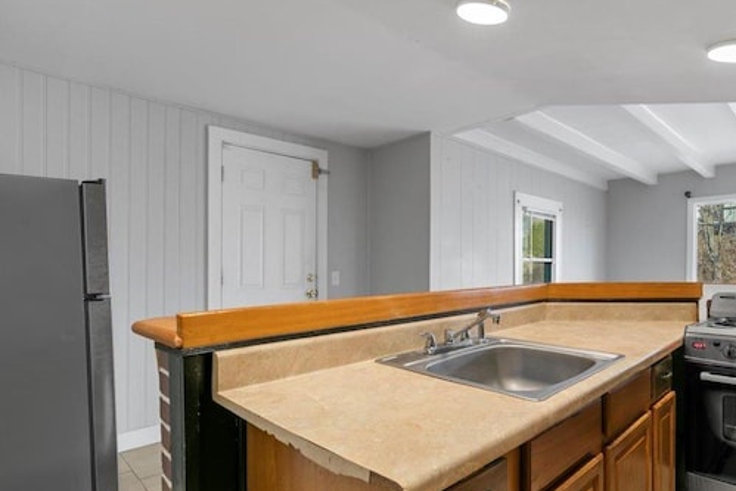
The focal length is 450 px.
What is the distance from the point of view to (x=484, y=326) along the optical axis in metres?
1.88

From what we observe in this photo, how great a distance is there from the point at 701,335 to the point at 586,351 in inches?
26.6

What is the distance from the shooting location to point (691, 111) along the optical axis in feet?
11.7

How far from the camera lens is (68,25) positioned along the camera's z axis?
213 cm

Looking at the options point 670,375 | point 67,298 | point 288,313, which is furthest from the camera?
point 67,298

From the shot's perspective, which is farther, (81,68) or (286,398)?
(81,68)

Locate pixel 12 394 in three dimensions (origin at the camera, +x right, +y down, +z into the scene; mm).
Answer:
(-1513, 640, 1990)

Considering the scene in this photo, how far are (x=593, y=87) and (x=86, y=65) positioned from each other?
9.17ft

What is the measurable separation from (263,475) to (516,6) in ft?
5.91

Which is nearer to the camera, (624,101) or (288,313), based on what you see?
(288,313)

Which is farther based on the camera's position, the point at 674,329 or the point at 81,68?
the point at 81,68

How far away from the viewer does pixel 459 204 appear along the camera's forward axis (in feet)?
13.3

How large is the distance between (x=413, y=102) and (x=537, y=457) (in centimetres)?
251

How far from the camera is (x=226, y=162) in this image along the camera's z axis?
3.32 meters

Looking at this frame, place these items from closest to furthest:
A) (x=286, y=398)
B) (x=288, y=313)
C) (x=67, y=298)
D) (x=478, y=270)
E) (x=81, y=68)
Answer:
(x=286, y=398) → (x=288, y=313) → (x=67, y=298) → (x=81, y=68) → (x=478, y=270)

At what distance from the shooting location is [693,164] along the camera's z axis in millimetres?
4986

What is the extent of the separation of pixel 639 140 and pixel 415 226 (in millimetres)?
2532

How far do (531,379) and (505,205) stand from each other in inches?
129

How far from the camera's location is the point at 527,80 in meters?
2.55

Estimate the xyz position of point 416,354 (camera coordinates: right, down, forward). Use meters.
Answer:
(0.16, 0.36, 1.48)

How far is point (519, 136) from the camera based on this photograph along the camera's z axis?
431cm

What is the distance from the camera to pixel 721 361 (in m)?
1.72

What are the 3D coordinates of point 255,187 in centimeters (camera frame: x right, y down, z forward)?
(-83, -43, 346)
